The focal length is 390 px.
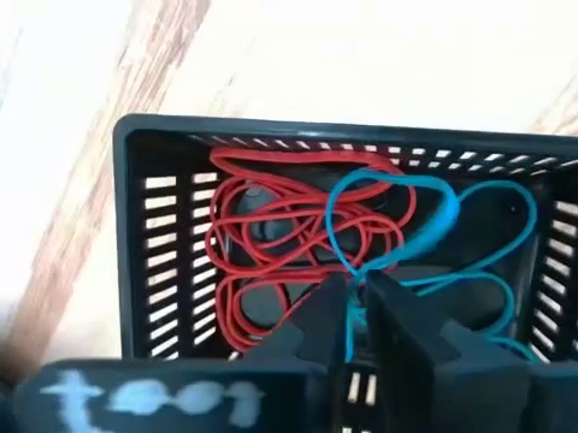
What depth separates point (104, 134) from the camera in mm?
188

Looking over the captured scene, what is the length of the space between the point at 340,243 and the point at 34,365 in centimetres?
19.0

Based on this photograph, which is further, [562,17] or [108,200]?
[108,200]

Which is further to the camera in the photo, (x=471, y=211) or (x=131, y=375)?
(x=471, y=211)

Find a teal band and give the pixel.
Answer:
(441, 229)

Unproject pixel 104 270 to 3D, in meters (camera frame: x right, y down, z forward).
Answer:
(-0.092, 0.027, 0.203)

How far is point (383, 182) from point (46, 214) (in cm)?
17.0

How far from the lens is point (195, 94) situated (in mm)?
172

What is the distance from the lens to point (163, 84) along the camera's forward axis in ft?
0.58

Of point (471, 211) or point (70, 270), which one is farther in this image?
point (70, 270)

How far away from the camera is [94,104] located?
0.19 m

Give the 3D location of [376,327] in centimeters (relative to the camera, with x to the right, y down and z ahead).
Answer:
(2.0, 2.5, 8.7)

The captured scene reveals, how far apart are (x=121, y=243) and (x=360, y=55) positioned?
0.11 m

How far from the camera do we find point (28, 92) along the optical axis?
196 mm

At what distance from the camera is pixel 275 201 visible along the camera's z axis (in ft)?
0.52

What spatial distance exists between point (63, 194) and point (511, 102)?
0.674ft

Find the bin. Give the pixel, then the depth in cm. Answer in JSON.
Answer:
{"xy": [165, 229], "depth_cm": 14.3}

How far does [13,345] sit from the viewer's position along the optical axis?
229 mm

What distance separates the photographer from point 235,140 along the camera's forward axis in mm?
122
